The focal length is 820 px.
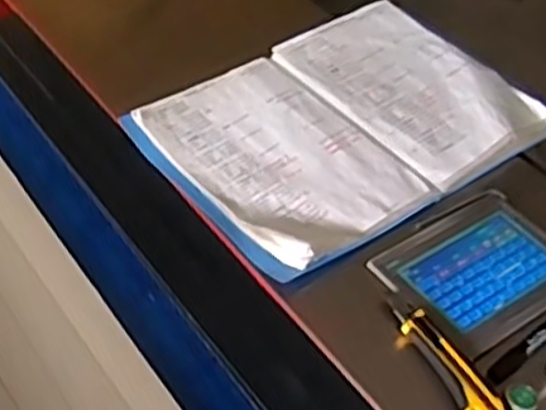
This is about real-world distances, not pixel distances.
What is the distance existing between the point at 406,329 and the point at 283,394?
0.139 m

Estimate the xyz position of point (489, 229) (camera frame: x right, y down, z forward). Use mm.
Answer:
(234, 27, 909)

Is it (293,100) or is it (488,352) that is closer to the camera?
(488,352)

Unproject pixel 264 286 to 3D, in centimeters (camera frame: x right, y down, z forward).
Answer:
(-0.9, 8.2, 82.9)

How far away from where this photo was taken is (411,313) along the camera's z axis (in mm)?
806

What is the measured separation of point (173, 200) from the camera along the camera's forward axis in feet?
2.969

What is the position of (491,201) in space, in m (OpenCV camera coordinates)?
(0.241, -0.004, 0.932)

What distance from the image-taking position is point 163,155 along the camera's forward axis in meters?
0.940

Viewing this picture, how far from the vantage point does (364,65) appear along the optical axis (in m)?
1.083

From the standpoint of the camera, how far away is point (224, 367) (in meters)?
0.758

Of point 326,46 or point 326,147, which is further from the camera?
point 326,46

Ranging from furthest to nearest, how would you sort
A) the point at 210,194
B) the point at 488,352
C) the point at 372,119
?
the point at 372,119
the point at 210,194
the point at 488,352

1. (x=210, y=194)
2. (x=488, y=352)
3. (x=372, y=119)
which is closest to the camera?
(x=488, y=352)

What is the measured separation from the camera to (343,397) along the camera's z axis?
2.464ft

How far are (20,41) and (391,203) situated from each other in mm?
537

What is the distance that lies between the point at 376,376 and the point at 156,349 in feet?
0.670

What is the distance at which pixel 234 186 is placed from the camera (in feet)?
2.997

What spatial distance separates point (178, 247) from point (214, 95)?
0.784 feet

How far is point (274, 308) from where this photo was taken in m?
0.814

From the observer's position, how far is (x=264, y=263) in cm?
83.4

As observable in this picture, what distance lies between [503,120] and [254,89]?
0.301 m

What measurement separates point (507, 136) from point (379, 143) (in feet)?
0.487
